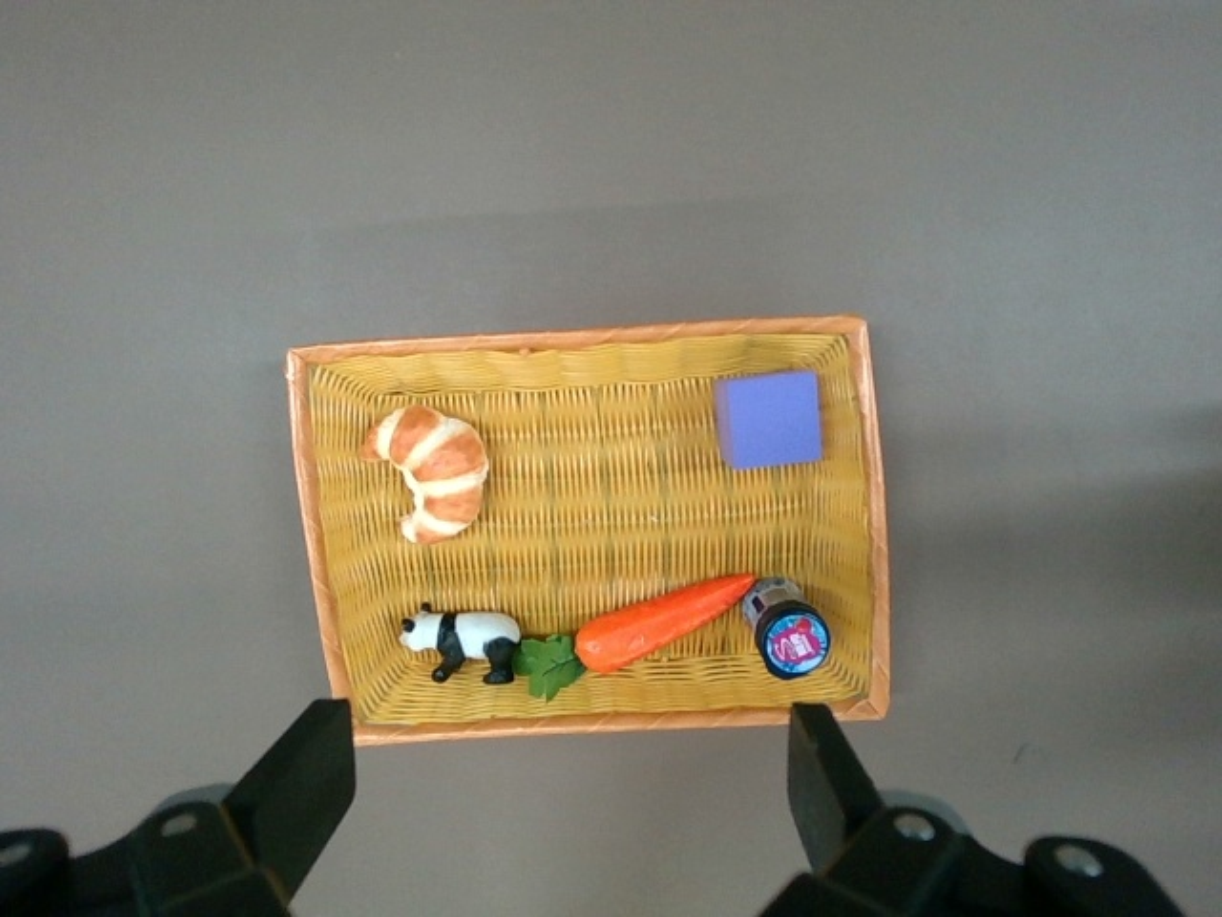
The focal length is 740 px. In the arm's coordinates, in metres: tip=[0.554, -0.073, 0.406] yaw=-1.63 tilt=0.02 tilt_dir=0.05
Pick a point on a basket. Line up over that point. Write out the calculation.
Basket: pixel (617, 507)
Going straight down, the gripper lands at: (605, 510)
Gap right in the picture ≈ 0.009 m
Gap up in the picture ≈ 0.003 m
Picture right, in the arm's axes = (cos(yaw), sin(yaw)) = (cos(-1.63), sin(-1.63)) = (-0.059, -0.998)
Picture up, in the arm's axes = (-sin(yaw), cos(yaw)) = (0.998, -0.059)
Move = gap right × picture right + gap up × picture up = 0.009 × (-0.059, -0.998) + 0.003 × (0.998, -0.059) = (0.002, -0.009) m
New position = tip + move = (0.554, -0.073) + (0.002, -0.009) = (0.556, -0.082) m
Distance to move = √(0.002² + (-0.009)²) = 0.009 m
Lined up before the move (within 0.02 m)? 0.009 < 0.02, so yes
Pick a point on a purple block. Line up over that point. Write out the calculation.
Purple block: pixel (770, 425)
Going straight down, the gripper lands at: (605, 510)
Gap right in the picture ≈ 0.112 m
Gap up in the picture ≈ 0.065 m
Picture right, in the arm's axes = (cos(yaw), sin(yaw)) = (cos(-1.63), sin(-1.63)) = (-0.059, -0.998)
Picture up, in the arm's axes = (-sin(yaw), cos(yaw)) = (0.998, -0.059)
Move = gap right × picture right + gap up × picture up = 0.112 × (-0.059, -0.998) + 0.065 × (0.998, -0.059) = (0.058, -0.116) m
New position = tip + move = (0.554, -0.073) + (0.058, -0.116) = (0.612, -0.189) m
Distance to move = √(0.058² + (-0.116)²) = 0.130 m
Lined up before the move (within 0.02 m)? 0.130 ≥ 0.02, so no
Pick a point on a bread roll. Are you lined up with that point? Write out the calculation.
Bread roll: pixel (440, 453)
Going straight down, the gripper lands at: (605, 510)
Gap right in the picture ≈ -0.114 m
Gap up in the picture ≈ 0.047 m
Picture right, in the arm's axes = (cos(yaw), sin(yaw)) = (cos(-1.63), sin(-1.63)) = (-0.059, -0.998)
Picture up, in the arm's axes = (-sin(yaw), cos(yaw)) = (0.998, -0.059)
Move = gap right × picture right + gap up × picture up = -0.114 × (-0.059, -0.998) + 0.047 × (0.998, -0.059) = (0.054, 0.111) m
New position = tip + move = (0.554, -0.073) + (0.054, 0.111) = (0.608, 0.038) m
Distance to move = √(0.054² + 0.111²) = 0.123 m
Lined up (within 0.02 m)? 0.123 ≥ 0.02, so no
